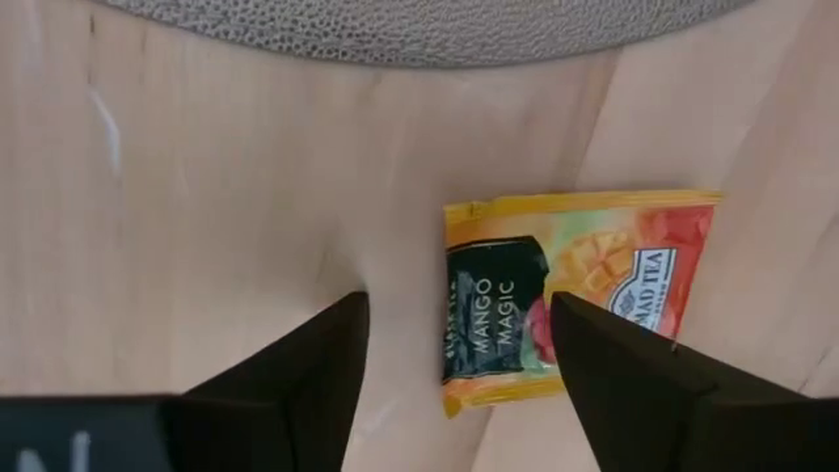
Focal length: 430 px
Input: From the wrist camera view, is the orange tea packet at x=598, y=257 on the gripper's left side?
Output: nope
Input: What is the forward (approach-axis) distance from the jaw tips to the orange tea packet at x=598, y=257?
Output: 0.3 inches
